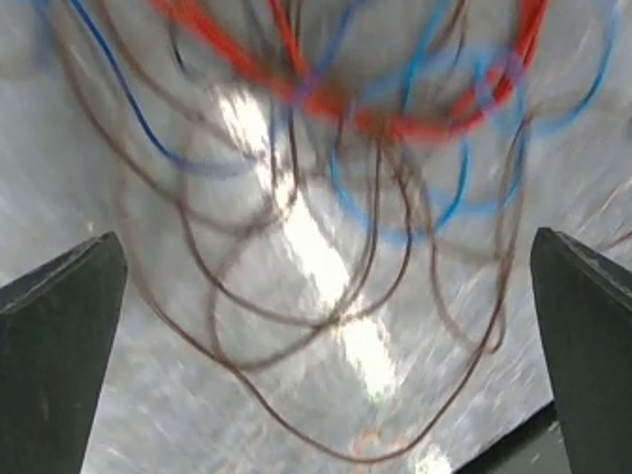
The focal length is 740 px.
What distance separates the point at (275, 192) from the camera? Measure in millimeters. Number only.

288

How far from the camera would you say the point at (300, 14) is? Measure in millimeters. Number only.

277

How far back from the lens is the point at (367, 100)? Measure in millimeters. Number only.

292

